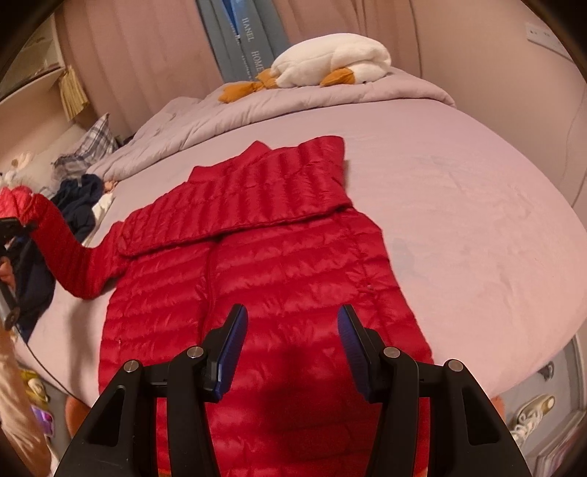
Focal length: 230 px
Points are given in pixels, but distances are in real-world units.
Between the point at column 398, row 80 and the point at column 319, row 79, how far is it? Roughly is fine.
29 cm
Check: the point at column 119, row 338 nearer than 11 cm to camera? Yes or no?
No
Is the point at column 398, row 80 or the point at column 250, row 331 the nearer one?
The point at column 250, row 331
